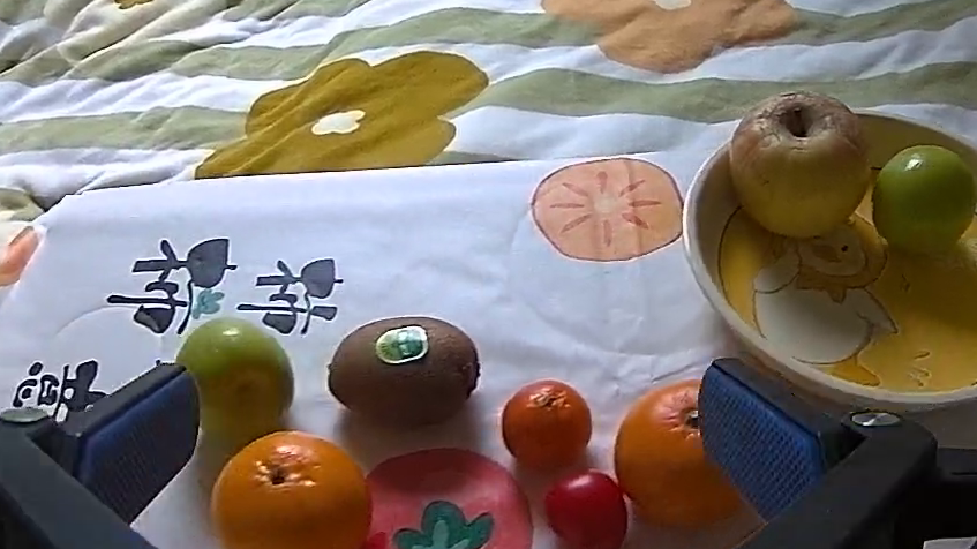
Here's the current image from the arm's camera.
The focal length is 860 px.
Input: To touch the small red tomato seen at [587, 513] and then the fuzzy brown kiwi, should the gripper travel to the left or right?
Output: left
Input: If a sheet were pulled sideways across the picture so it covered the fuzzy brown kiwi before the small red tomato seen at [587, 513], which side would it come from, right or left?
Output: left
